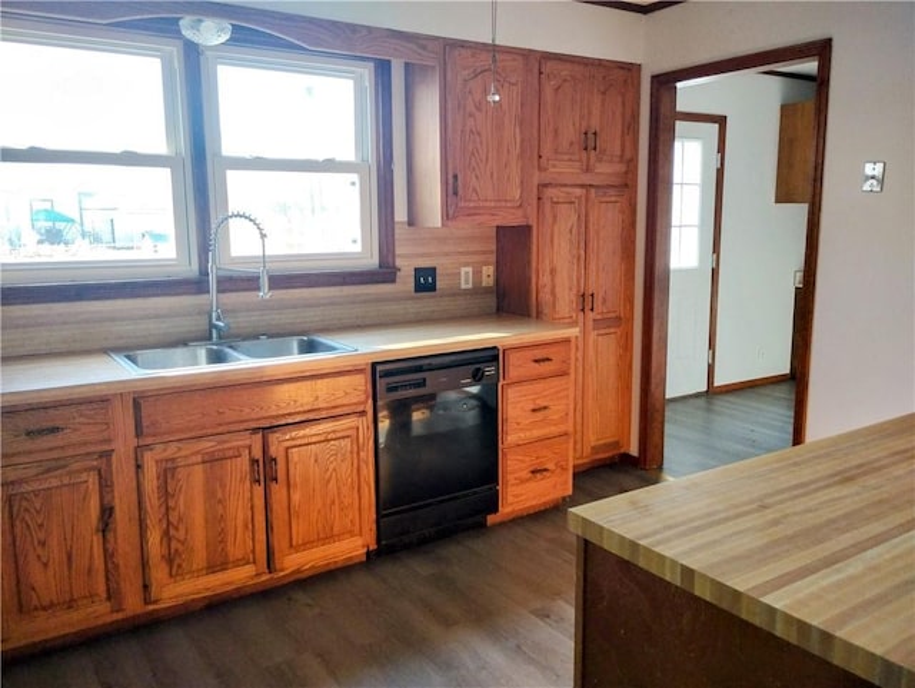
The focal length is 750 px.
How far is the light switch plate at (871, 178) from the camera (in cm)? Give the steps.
Edge pixels: (873, 160), (873, 193)
True size ≈ 12.8 cm
Size in pixels = 193 − 160 = 33 px
Distance from the camera = focal length × true size / size in pixels = 750 × 12.8 / 33 = 290.9 cm
